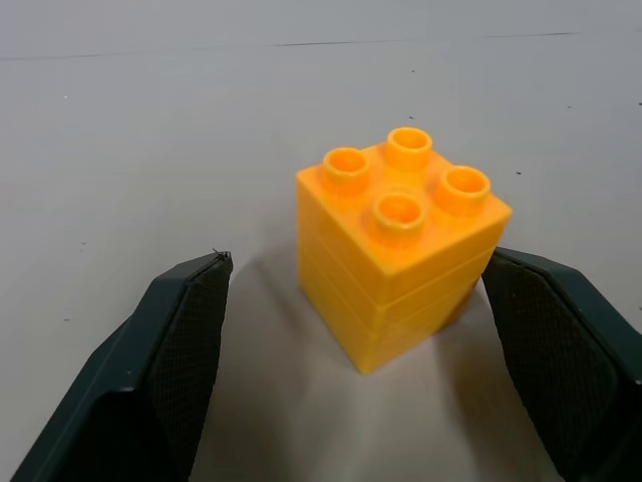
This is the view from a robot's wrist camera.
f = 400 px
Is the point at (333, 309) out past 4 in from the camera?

no

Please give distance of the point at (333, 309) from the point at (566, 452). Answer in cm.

approx. 4.8 cm

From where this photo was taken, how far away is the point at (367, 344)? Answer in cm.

approx. 7.9 cm

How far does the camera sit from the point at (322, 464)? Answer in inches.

approx. 3.1 in

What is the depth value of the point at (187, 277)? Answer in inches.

approx. 2.9 in

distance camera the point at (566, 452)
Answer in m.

approx. 0.065 m

